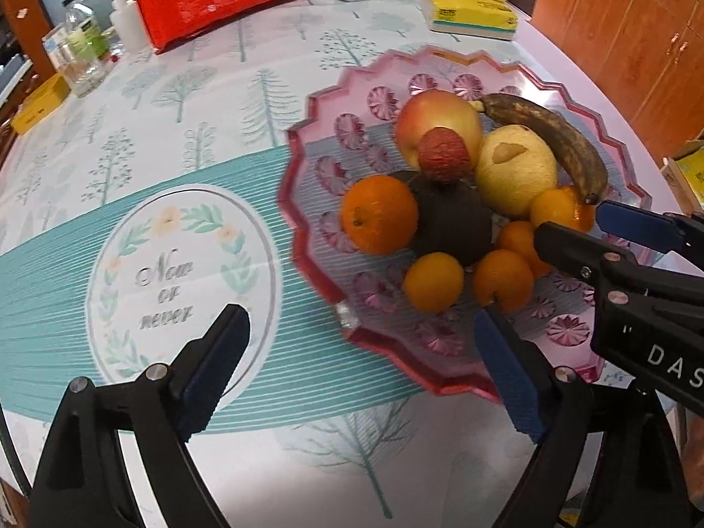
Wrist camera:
Does the small orange at (378, 209) have a width larger than 2cm?

yep

Tell me how far it is between the browned banana at (576, 155) and the small orange at (378, 209).

15.1cm

